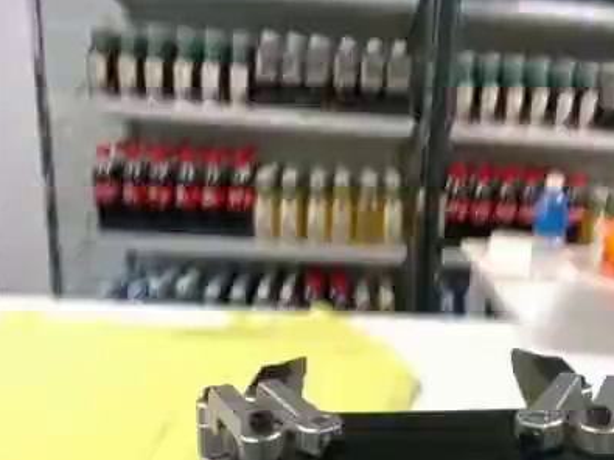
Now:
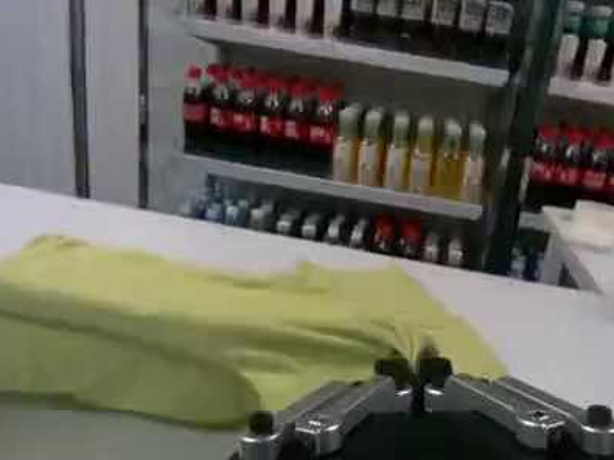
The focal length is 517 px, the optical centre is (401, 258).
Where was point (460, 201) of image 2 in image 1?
[384, 246]
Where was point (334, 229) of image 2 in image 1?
[264, 289]
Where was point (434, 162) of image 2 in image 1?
[354, 212]
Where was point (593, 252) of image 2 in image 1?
[510, 280]
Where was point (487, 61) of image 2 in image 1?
[392, 113]
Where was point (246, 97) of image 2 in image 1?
[160, 170]
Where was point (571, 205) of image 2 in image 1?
[486, 236]
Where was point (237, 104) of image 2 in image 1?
[151, 178]
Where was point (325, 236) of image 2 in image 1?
[255, 298]
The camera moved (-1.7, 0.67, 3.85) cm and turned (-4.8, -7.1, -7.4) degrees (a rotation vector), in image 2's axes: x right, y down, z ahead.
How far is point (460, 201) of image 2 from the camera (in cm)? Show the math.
In image 1: (384, 246)
Lens distortion: small
Without the rotation = (384, 246) rotated by (4.8, 7.1, 7.4) degrees = (453, 204)
Disparity in x = 453 − 460 = -7 px, too small to triangulate
Estimated depth ≈ 141.7 cm
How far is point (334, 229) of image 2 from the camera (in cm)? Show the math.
In image 1: (264, 289)
Lens distortion: small
Without the rotation = (264, 289) rotated by (4.8, 7.1, 7.4) degrees = (331, 232)
Disparity in x = 331 − 334 = -3 px, too small to triangulate
Estimated depth ≈ 147.7 cm
